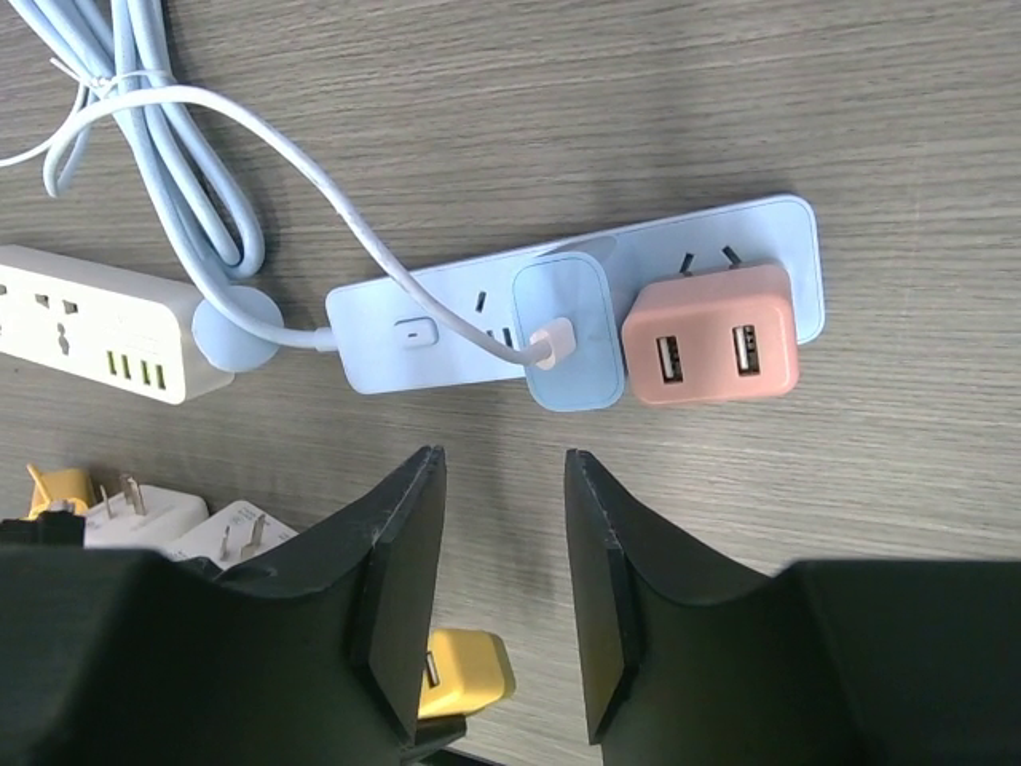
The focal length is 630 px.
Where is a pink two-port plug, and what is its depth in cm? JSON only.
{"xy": [710, 337], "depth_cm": 14.7}
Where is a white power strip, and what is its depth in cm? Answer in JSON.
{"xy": [88, 321], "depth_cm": 29.4}
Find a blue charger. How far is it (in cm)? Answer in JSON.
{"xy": [571, 332], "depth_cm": 16.1}
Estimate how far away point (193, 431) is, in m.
0.337
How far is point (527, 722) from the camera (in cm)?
31.8
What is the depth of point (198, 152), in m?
0.250
